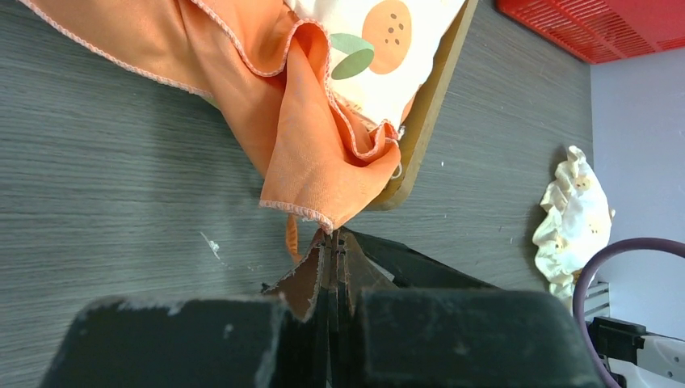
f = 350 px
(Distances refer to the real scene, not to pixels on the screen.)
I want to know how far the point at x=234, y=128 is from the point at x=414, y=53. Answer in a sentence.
It's about 10.9 cm.

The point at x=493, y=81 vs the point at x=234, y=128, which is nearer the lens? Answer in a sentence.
That's the point at x=234, y=128.

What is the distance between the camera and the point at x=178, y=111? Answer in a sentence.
The point at x=178, y=111 sits about 24.0 cm away.

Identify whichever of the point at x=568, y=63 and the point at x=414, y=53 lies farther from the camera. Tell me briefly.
Farther: the point at x=568, y=63

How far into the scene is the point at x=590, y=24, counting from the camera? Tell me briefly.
About 54.0 cm from the camera.

